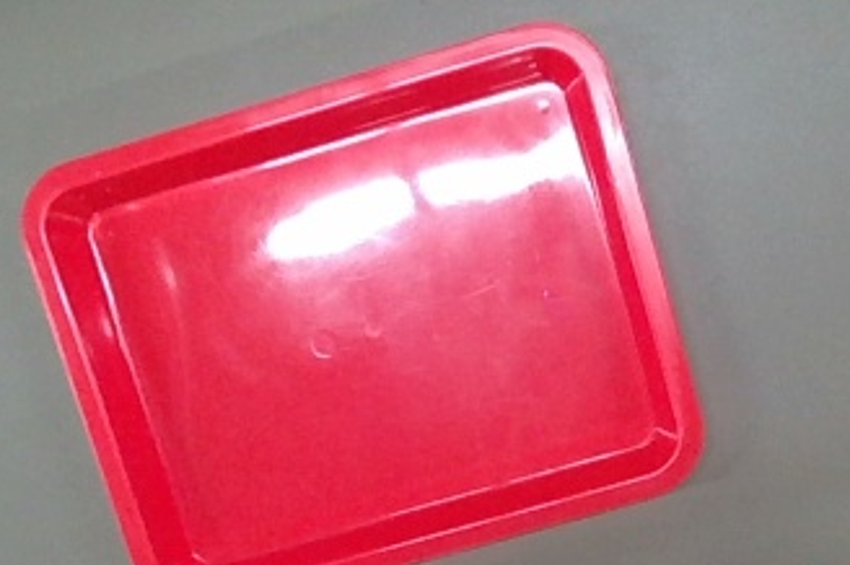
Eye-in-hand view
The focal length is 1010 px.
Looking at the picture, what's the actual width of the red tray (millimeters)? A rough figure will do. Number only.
329

